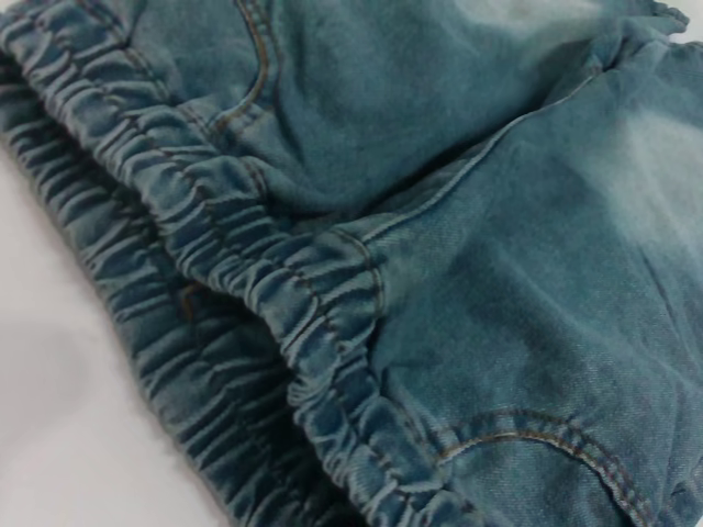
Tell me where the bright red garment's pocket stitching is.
The garment is blue, not red, and its curved pocket stitching is near the waistband at the top left and lower right.
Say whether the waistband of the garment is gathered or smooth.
Gathered
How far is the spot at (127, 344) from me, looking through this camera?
7.1 in
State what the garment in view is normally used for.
It is worn on the lower body as clothing.
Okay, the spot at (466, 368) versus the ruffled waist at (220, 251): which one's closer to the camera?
the ruffled waist at (220, 251)
